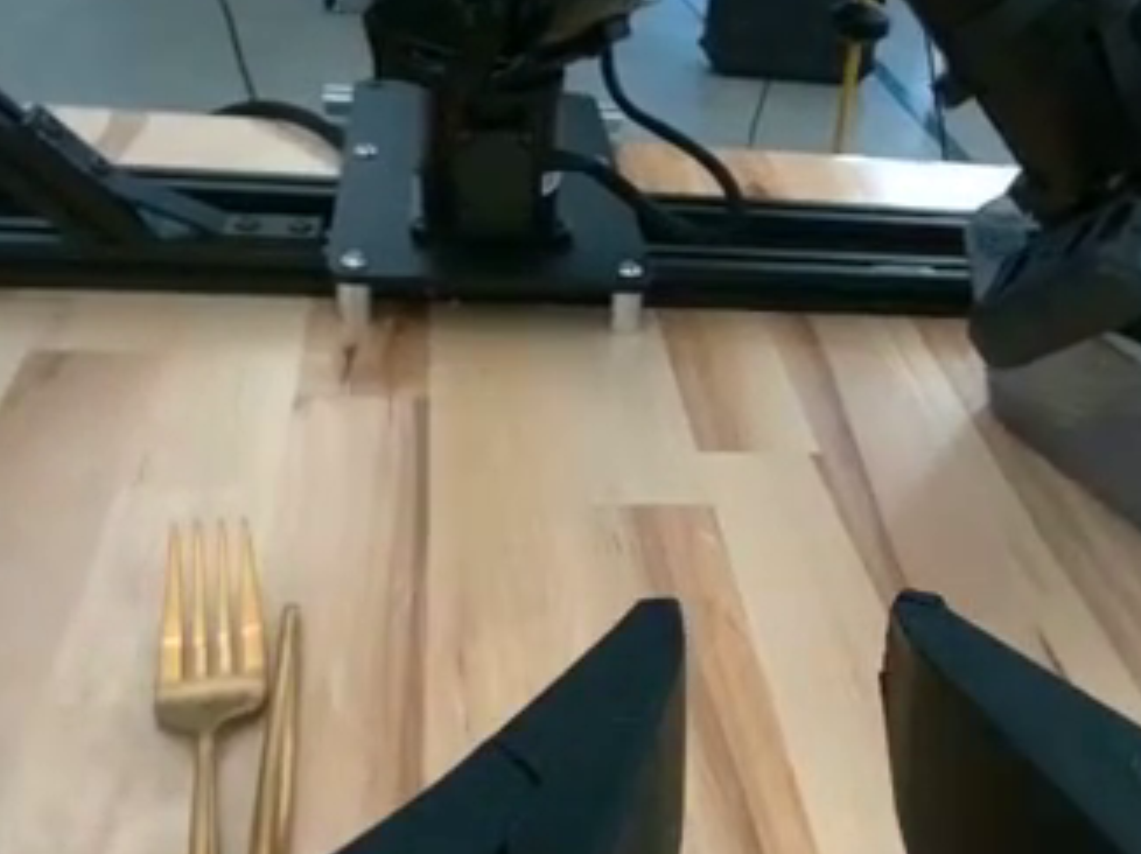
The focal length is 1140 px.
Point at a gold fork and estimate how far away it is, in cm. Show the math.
Pixel: (211, 694)
Endpoints: (155, 696), (264, 696)
Span in pixels = 264 − 155 = 109 px
Physical span ≈ 2.6 cm
Distance = focal length × physical span ÷ span in pixels = 1140 × 2.6 ÷ 109 = 27.2 cm
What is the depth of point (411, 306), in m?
0.452
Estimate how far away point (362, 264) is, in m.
0.424
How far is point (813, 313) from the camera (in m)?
0.495
